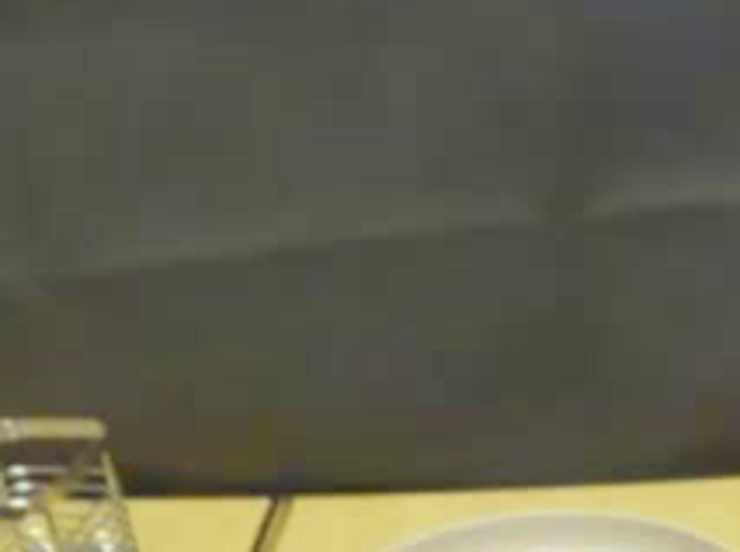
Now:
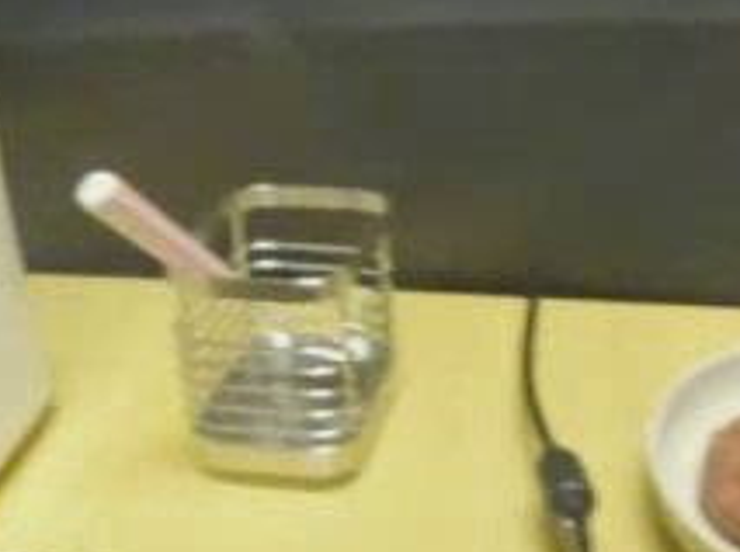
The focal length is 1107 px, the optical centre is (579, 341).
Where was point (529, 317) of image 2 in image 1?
[272, 516]
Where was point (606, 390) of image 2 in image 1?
out of view
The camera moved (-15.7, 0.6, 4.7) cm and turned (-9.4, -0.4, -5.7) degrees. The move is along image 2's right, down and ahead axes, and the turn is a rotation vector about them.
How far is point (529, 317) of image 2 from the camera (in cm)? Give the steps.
Match in image 1: (272, 516)
Lens distortion: too large to triangulate
Depth ≈ 60.3 cm
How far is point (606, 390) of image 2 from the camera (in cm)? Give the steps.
Match in image 1: out of view, so can't triangulate
Depth ≈ 55.3 cm
